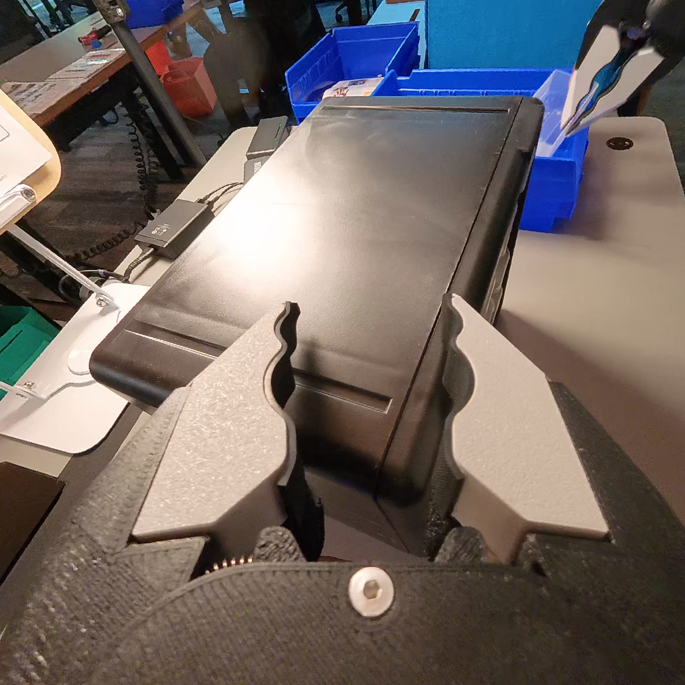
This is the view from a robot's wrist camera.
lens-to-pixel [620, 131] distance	20.8 in
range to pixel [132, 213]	93.6 in
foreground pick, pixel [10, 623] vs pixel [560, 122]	pixel [10, 623]
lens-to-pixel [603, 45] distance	13.4 in
